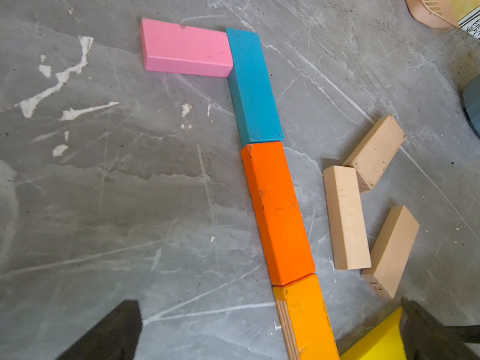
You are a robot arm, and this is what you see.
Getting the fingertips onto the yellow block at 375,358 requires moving 7 centimetres right, 10 centimetres down and 4 centimetres forward.
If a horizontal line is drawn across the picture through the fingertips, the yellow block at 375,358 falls below it.
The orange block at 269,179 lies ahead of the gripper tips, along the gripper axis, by 10 centimetres.
